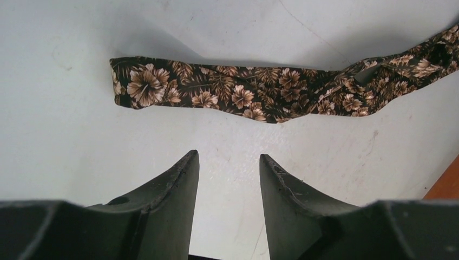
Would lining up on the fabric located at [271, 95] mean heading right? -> yes
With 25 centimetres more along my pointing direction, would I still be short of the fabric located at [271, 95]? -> no
